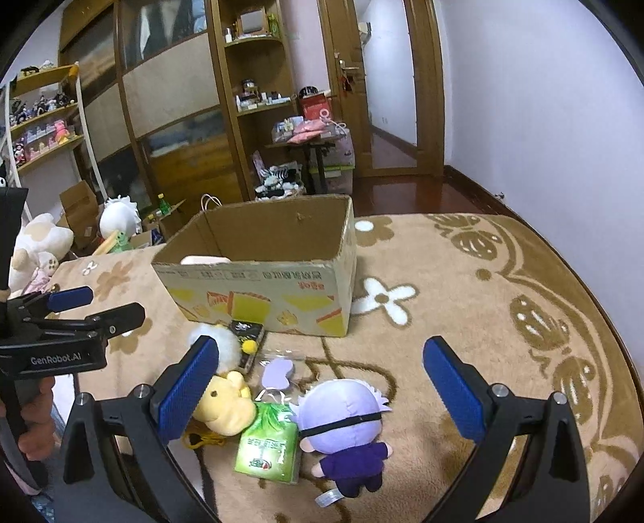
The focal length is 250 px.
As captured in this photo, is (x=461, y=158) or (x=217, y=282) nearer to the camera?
(x=217, y=282)

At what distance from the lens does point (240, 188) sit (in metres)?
1.37

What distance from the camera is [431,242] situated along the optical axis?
1.279ft

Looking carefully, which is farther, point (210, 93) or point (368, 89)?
point (368, 89)

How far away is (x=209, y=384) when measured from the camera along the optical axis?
0.664ft

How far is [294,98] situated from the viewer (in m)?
1.30

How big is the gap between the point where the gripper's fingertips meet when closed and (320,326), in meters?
0.15

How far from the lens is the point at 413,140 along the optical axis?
70.10 inches

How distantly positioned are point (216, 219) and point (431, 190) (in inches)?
69.57

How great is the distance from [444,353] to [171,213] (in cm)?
134.4

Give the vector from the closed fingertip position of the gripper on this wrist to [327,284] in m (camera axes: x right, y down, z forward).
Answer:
(0.005, -0.021, 0.098)

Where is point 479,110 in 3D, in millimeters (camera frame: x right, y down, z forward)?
(1077, -1073, 1181)

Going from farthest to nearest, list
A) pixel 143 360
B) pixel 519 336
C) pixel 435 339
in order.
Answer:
pixel 143 360 → pixel 519 336 → pixel 435 339

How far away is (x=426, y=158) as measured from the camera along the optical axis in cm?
184.5

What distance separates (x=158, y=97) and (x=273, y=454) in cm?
166.5

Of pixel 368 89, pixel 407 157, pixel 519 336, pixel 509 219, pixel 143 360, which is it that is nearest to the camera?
pixel 519 336

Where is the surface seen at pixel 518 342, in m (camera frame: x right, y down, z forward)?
(0.233, 0.089, 0.214)

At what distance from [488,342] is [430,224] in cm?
26.5

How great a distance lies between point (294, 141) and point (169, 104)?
825 millimetres

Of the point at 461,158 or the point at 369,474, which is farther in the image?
the point at 461,158

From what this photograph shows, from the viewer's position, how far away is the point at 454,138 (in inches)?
64.72

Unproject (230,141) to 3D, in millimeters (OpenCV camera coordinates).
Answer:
(-500, -701, 1186)

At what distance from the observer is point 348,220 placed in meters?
0.27

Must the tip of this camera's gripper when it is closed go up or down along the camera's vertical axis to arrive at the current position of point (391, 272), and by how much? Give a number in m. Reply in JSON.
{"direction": "up", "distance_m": 0.030}

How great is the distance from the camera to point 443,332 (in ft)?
0.83

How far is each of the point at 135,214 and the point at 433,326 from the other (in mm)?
1287

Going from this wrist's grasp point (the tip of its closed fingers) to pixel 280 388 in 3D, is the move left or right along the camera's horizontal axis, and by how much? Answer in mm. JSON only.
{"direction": "left", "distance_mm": 41}
